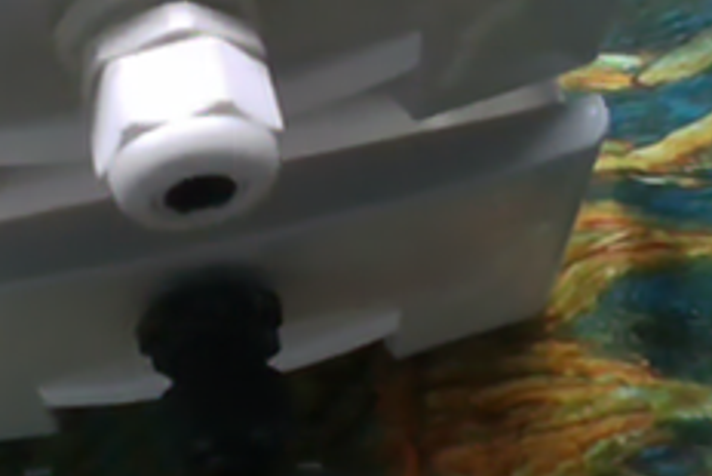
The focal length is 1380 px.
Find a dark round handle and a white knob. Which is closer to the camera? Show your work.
Dark round handle: at (210, 330), depth ≈ 27.5 cm
White knob: at (185, 142), depth ≈ 19.4 cm
Comparison: 19.4 < 27.5
Answer: white knob
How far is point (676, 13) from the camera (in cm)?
39.6
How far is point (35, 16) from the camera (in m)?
0.215
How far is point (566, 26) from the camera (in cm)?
25.8
